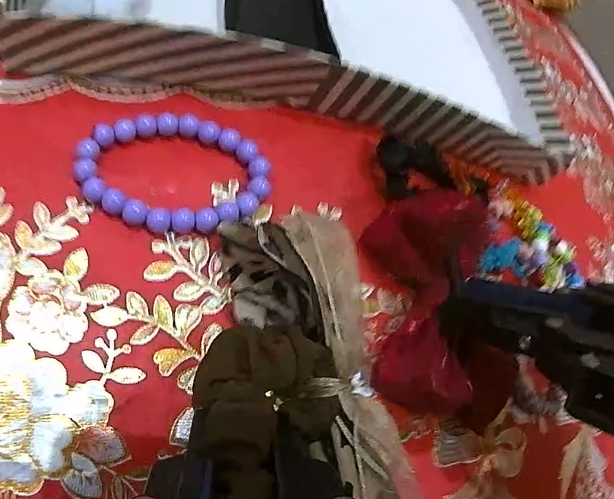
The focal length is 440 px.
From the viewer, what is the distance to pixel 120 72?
0.565ft

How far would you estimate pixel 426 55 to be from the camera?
28.7cm

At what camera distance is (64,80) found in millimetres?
167

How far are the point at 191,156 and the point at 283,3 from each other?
9.8 cm

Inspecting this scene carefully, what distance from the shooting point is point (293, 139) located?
0.665 ft

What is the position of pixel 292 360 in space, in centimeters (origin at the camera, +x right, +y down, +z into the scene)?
(-0.4, 3.2, 12.3)

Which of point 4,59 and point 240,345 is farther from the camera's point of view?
point 4,59

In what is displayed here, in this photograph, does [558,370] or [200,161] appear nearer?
[558,370]

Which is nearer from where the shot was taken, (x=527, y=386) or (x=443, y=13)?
(x=527, y=386)

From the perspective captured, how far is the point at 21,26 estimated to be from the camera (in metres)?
0.14

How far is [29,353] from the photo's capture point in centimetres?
12.2

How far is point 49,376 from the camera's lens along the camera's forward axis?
0.12 m

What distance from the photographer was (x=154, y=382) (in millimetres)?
137

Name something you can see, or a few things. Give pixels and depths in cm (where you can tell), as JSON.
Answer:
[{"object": "beige leopard-print bow", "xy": [309, 291], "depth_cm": 12.7}, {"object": "purple bead bracelet", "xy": [171, 174]}, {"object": "dark brown scrunchie", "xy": [256, 398], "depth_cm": 11.3}]

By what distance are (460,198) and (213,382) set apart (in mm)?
129

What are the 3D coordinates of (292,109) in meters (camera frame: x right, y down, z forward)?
(-0.006, -0.069, 0.210)

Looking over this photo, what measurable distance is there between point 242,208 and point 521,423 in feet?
0.58

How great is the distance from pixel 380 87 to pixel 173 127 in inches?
3.75
